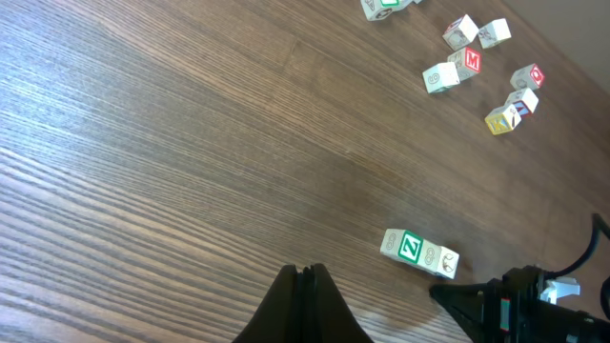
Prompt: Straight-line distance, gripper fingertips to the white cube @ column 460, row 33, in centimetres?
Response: The gap between the jaw tips and the white cube @ column 460, row 33 is about 44.8 cm.

